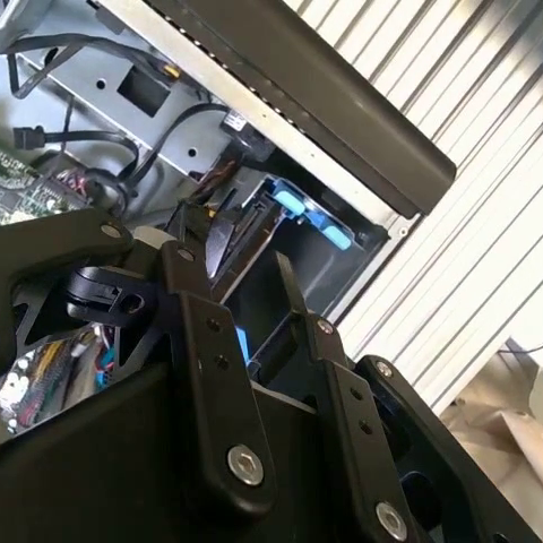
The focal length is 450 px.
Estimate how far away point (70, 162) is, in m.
0.33
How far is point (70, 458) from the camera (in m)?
0.06
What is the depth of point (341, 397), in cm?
8.9
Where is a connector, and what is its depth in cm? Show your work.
Pixel: (26, 138)
Endpoints: (14, 139), (46, 137)
Apparent size = √((46 − 14)² + (139 − 137)²) = 32 px
Actual size ≈ 1.9 cm
Depth = focal length × actual size / apparent size = 450 × 1.9 / 32 = 26.7 cm
